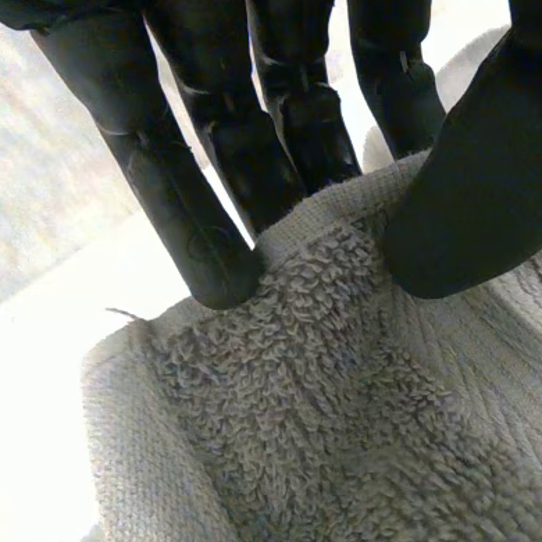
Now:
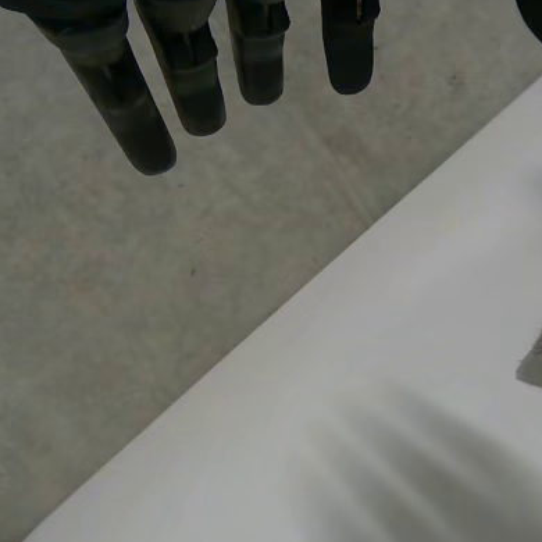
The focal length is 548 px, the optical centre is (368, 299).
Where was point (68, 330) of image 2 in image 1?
out of view
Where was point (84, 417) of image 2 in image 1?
out of view
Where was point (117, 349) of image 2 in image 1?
out of view
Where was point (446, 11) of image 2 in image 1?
out of view
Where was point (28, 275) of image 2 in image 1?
out of view
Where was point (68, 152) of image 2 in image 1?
out of view
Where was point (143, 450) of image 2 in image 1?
out of view
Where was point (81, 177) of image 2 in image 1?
out of view
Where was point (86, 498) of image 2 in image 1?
out of view
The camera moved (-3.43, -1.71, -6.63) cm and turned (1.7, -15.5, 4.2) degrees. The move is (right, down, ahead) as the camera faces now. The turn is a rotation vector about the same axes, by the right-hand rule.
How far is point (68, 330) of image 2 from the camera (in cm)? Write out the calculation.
Match in image 1: out of view, so can't triangulate
Depth ≈ 57.4 cm
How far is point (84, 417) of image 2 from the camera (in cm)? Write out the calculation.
Match in image 1: out of view, so can't triangulate
Depth ≈ 59.1 cm
